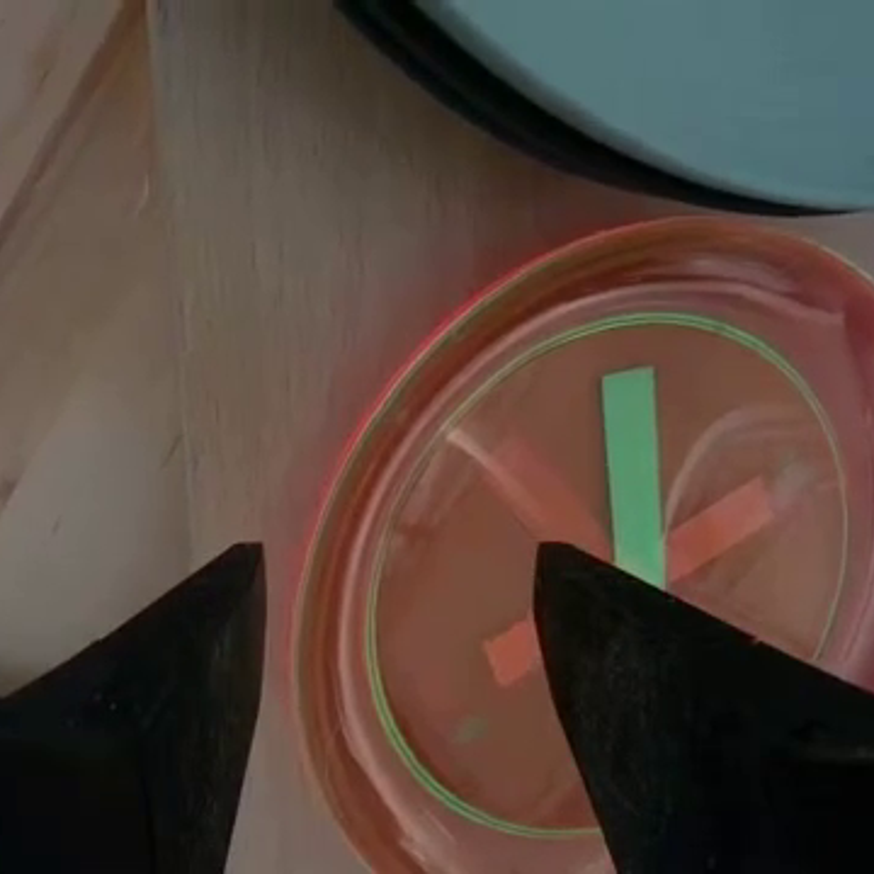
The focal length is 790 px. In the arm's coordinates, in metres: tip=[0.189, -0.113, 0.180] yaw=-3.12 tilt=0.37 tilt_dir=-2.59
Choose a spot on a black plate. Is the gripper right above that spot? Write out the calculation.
Black plate: pixel (530, 134)
Where the gripper would land: (323, 514)
Error right in the image ~ 0.018 m
Error up in the image ~ 0.061 m
Image right, in the arm's axes = (cos(yaw), sin(yaw)) = (cos(-3.12), sin(-3.12)) = (-1.000, -0.022)
Image up, in the arm's axes = (-sin(yaw), cos(yaw)) = (0.022, -1.000)
Move = error right * image right + error up * image up = 0.018 * (-1.000, -0.022) + 0.061 * (0.022, -1.000) = (-0.017, -0.061) m
Target = tip + move = (0.189, -0.113) + (-0.017, -0.061) = (0.172, -0.174) m
Distance to move = sqrt((-0.017)**2 + (-0.061)**2) = 0.063 m
Lined up (within 0.02 m)? 0.063 >= 0.02, so no
